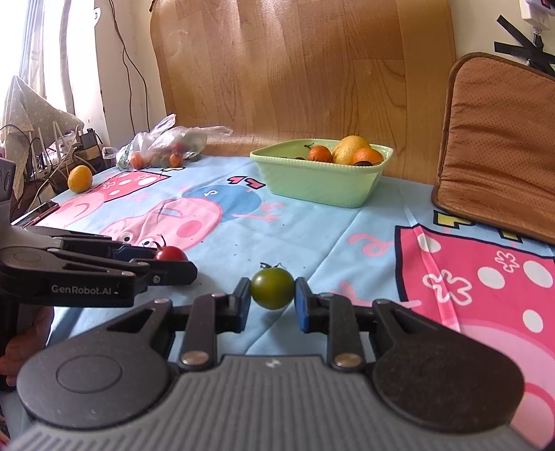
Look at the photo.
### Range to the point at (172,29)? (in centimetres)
52.3cm

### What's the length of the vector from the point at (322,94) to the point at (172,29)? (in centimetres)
48.0cm

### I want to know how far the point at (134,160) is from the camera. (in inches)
21.3in

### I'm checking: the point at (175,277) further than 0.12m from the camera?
Yes

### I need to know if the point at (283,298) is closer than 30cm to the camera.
Yes

